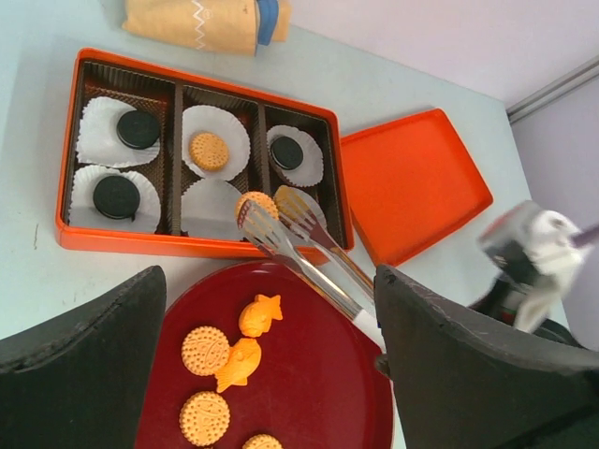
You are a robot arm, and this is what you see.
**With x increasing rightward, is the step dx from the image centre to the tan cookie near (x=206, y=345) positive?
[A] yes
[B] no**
B

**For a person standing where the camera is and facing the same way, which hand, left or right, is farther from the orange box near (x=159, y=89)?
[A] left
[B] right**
B

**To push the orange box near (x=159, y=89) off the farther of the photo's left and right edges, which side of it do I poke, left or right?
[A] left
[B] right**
A

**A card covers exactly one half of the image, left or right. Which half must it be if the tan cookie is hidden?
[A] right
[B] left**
B

